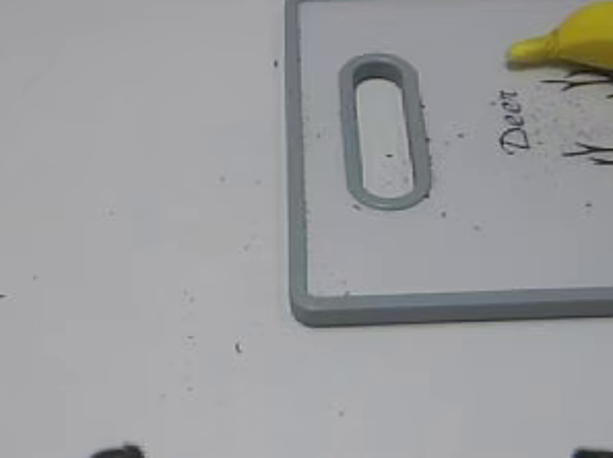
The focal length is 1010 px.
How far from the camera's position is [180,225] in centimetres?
46.4

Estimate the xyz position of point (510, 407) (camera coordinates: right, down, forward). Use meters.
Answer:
(0.081, 0.070, 0.395)

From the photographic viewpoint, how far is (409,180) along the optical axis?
18.69 inches

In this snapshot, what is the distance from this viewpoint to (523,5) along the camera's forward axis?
558 millimetres

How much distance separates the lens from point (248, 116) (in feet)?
1.68

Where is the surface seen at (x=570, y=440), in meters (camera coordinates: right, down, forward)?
(0.101, 0.081, 0.384)

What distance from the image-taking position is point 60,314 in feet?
1.42

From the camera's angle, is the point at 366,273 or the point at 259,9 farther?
the point at 259,9

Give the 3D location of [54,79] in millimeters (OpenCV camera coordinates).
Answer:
(-131, -78, 535)

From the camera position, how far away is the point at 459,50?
534 mm

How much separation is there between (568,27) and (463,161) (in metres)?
0.10

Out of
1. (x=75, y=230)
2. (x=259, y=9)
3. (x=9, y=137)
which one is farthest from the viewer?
(x=259, y=9)

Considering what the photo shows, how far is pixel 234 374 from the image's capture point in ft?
1.34

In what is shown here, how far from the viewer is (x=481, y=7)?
0.56 meters

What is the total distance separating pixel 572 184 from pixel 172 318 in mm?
193

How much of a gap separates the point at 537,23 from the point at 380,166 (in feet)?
0.45

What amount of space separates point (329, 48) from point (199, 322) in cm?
18.5

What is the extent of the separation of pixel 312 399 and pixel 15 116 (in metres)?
0.23

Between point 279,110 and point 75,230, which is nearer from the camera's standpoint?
point 75,230

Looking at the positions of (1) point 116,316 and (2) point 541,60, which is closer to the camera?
(1) point 116,316

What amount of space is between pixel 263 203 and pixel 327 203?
0.100 feet

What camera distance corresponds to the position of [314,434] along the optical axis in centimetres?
39.0

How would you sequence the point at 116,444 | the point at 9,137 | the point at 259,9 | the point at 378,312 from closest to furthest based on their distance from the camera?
1. the point at 116,444
2. the point at 378,312
3. the point at 9,137
4. the point at 259,9
